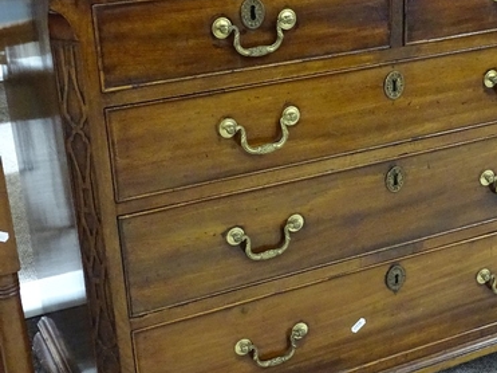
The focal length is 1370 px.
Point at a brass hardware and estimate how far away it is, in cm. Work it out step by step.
Position in the image: (257, 50)
Edges: (216, 36), (295, 24)
Apparent span = √((295 - 216)² + (36 - 24)²) = 80 px
Physical span ≈ 11.6 cm
Distance from the camera = focal length · physical span / apparent span = 1370 · 11.6 / 80 = 198.7 cm
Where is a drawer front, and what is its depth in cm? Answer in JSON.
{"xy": [348, 112], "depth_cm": 215.0}
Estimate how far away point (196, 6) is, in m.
1.973
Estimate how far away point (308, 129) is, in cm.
212.2
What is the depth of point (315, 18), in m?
2.065
